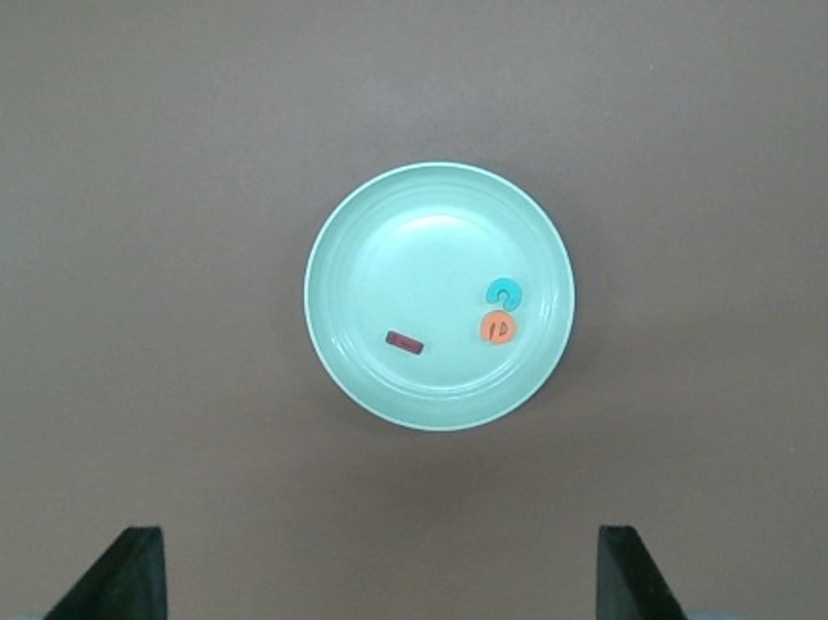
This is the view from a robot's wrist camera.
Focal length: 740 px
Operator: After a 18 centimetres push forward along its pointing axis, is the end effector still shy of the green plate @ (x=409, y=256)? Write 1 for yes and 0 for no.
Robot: 1
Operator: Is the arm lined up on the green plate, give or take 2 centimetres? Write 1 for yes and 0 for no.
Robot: 0
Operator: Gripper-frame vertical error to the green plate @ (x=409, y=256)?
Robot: 3.5 centimetres up
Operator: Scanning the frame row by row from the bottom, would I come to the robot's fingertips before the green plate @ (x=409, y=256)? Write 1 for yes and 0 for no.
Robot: 1
